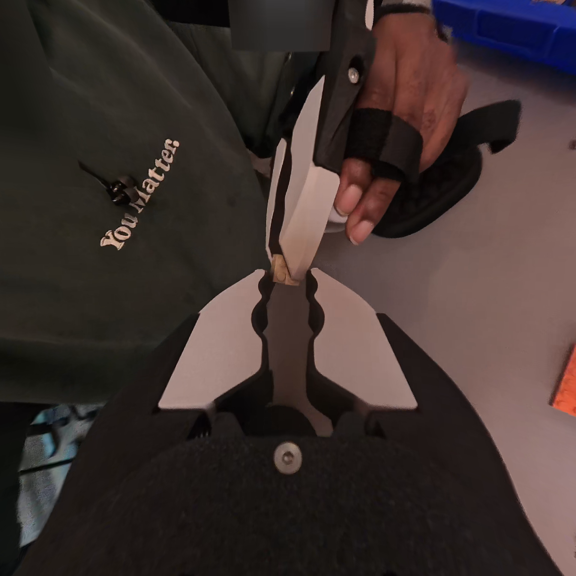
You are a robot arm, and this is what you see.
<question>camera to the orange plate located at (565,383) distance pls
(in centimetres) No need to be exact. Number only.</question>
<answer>17</answer>
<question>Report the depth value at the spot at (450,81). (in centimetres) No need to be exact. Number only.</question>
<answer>13</answer>
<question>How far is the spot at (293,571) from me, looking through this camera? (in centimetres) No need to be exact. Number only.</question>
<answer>4</answer>
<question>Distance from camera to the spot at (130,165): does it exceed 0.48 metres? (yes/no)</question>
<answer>No</answer>
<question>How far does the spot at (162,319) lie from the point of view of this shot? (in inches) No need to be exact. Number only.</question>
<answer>10</answer>
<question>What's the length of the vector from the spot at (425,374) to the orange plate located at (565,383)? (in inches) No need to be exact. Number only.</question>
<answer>7</answer>
